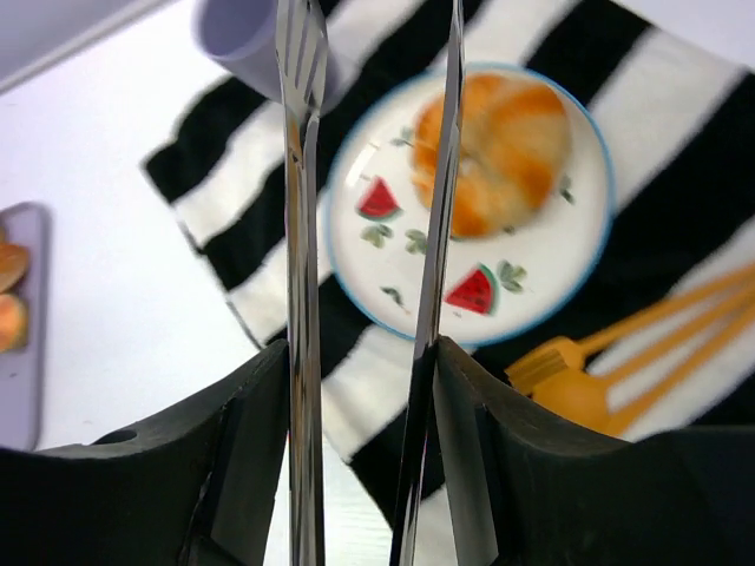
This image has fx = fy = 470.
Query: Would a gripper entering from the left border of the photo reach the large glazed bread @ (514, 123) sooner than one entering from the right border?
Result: No
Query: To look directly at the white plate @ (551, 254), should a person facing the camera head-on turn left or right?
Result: Left
